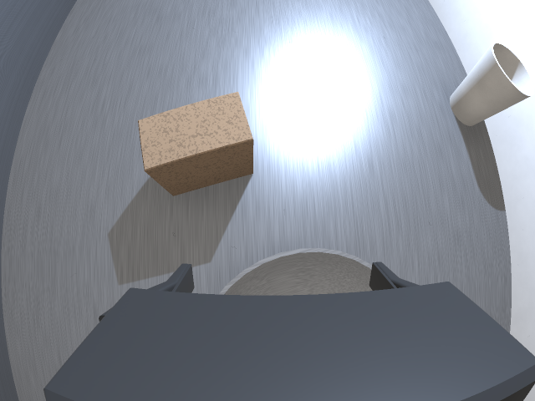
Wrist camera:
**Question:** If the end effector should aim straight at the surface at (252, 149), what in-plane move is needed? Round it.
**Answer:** Left 0.02 meters and up 0.07 meters.

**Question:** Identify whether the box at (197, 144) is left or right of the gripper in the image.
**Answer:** Left.

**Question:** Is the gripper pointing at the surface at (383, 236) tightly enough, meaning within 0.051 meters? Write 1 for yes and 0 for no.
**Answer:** 0

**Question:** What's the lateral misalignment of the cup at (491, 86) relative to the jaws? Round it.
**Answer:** Right 0.25 meters.

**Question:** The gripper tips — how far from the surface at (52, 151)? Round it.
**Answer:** 0.31 meters.

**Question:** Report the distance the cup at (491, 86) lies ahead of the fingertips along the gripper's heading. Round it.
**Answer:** 0.11 meters.

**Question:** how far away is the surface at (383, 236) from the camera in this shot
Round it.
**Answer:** 0.26 meters.

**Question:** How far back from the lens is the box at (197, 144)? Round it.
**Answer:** 0.18 meters.

